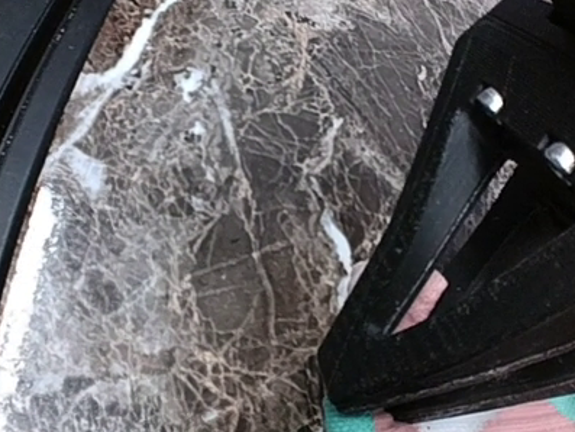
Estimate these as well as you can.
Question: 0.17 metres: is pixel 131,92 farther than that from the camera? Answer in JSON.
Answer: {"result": false}

